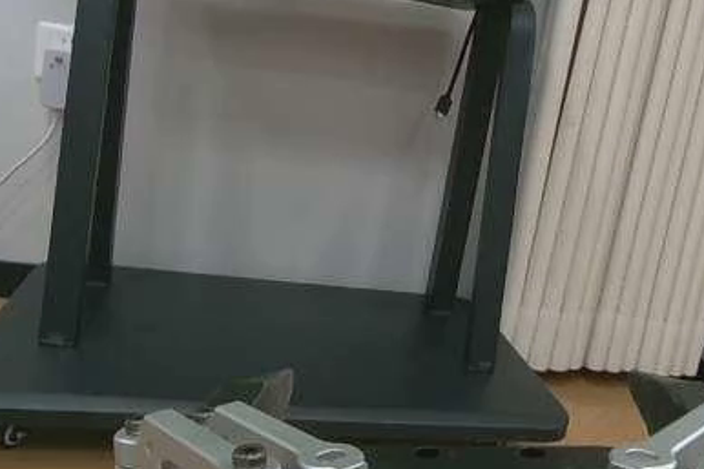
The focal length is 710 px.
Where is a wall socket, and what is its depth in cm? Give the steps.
Pixel: (53, 37)
Edge pixels: (48, 108), (55, 23)
Apparent size = √((55 - 48)² + (108 - 23)²) = 85 px
Physical size ≈ 12.5 cm
Distance = focal length · physical size / apparent size = 710 · 12.5 / 85 = 104.4 cm
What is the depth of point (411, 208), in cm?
120.2
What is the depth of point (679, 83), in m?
1.094
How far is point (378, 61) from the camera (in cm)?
113.2
